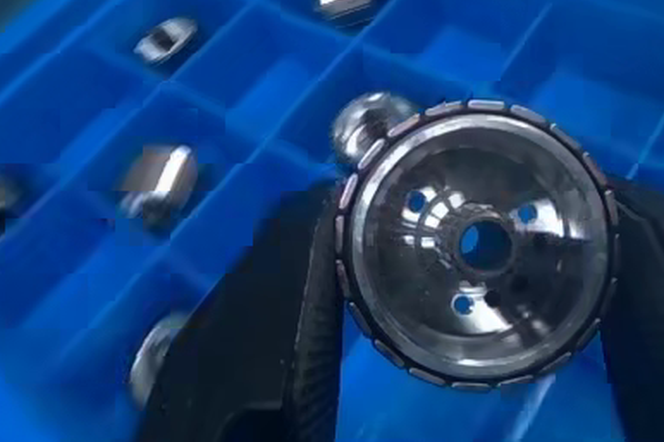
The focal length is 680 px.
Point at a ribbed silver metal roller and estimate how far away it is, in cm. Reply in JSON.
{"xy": [477, 214], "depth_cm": 9.2}
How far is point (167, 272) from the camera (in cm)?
21.2
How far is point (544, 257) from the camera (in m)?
0.091
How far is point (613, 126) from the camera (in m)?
0.235
